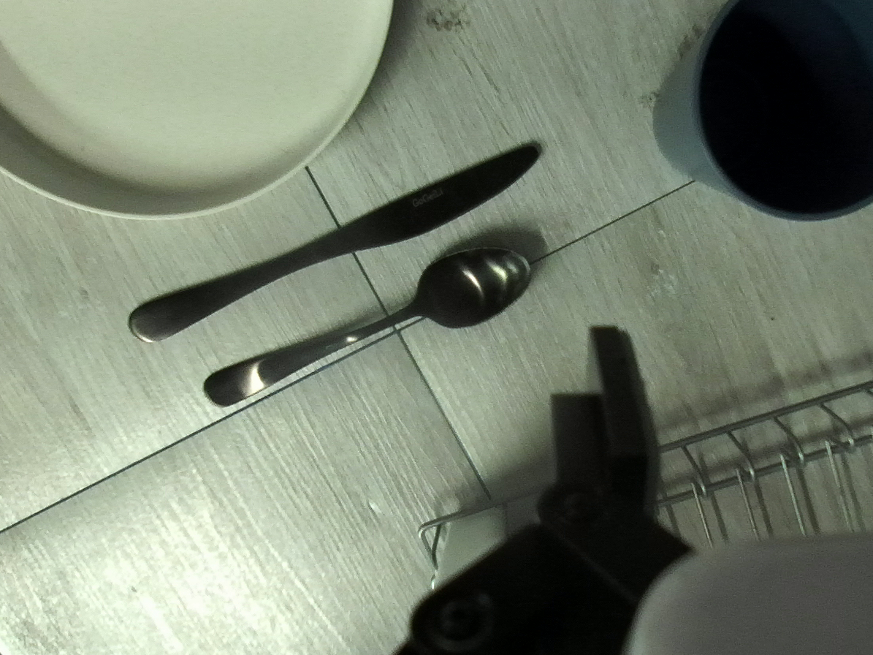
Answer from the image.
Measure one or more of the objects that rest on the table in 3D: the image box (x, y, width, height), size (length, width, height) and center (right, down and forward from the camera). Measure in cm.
metal spoon: [204, 248, 326, 158]; [19.2, 3.7, 2.1]; [-4.1, 0.1, 43.6] cm

